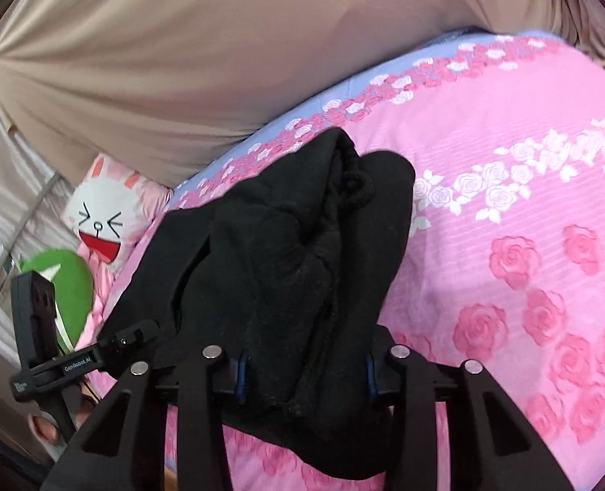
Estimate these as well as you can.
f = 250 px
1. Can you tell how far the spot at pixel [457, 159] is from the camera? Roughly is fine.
189 mm
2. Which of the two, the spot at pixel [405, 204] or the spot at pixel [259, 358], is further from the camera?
the spot at pixel [405, 204]
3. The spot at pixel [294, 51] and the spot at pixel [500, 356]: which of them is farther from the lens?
the spot at pixel [294, 51]
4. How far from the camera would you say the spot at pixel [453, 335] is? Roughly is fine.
123 mm
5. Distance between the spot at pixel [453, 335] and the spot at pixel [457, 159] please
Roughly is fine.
157 mm
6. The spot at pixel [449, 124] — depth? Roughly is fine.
219 mm
